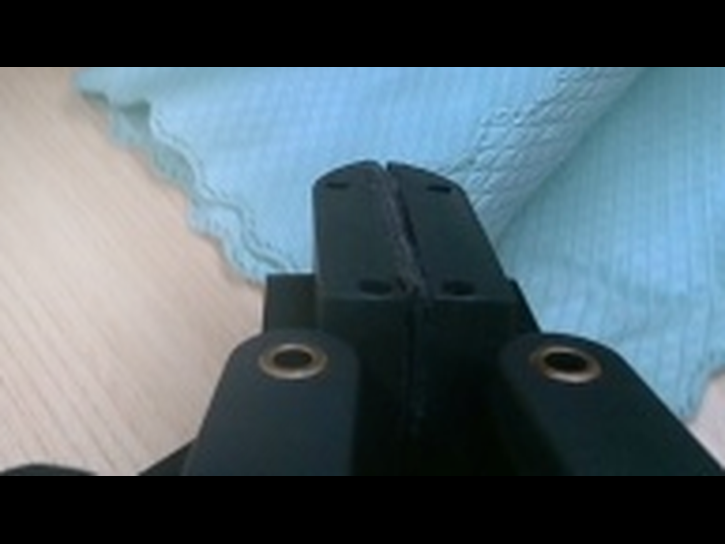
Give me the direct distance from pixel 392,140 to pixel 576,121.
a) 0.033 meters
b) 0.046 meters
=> a) 0.033 meters
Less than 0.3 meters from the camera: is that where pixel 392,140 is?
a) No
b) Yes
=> b) Yes
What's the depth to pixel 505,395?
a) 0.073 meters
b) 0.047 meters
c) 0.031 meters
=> a) 0.073 meters
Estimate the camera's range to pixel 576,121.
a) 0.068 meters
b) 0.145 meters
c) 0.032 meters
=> b) 0.145 meters
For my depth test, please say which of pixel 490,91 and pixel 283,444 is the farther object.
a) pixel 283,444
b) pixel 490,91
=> b) pixel 490,91
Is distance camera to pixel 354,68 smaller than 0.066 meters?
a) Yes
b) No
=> b) No
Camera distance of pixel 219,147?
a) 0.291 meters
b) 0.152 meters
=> b) 0.152 meters
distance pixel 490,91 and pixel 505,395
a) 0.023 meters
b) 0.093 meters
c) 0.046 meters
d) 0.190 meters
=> b) 0.093 meters
